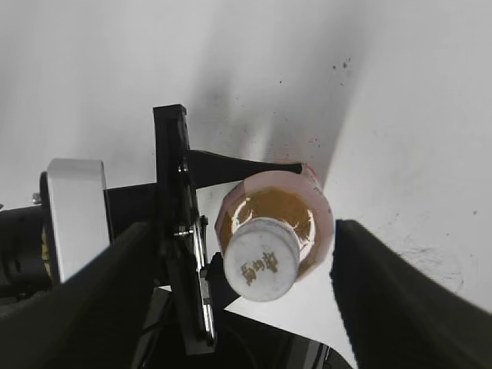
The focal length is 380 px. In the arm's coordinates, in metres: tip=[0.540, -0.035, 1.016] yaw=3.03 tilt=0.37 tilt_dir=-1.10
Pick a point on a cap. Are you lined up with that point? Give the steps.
Cap: at (260, 258)
Going straight down, the gripper lands at: (259, 223)
Error right in the image ≈ 0.001 m
Error up in the image ≈ -0.013 m
Image right, in the arm's axes = (cos(yaw), sin(yaw)) = (cos(3.03), sin(3.03)) = (-0.994, 0.111)
Image up, in the arm's axes = (-sin(yaw), cos(yaw)) = (-0.111, -0.994)
Move = error right * image right + error up * image up = 0.001 * (-0.994, 0.111) + (-0.013) * (-0.111, -0.994) = (0.000, 0.013) m
Goal = tip + move = (0.540, -0.035) + (0.000, 0.013) = (0.540, -0.022) m
Distance to move = sqrt(0.000^2 + 0.013^2) = 0.013 m
Lined up (within 0.02 m)? 0.013 < 0.02, so yes
